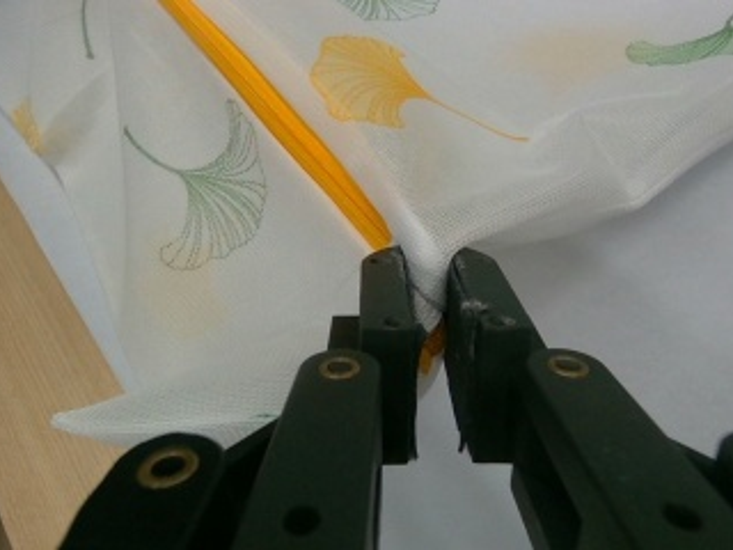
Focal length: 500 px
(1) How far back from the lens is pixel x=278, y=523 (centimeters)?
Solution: Around 4.8 centimeters.
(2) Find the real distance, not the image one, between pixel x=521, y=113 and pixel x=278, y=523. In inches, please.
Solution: approx 6.6 inches
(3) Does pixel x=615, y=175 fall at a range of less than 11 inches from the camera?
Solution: yes
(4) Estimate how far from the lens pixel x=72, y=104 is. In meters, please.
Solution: It's roughly 0.246 meters from the lens.
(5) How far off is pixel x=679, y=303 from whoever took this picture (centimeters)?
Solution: About 14.3 centimeters from the camera.
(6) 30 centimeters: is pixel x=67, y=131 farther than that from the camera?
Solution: no
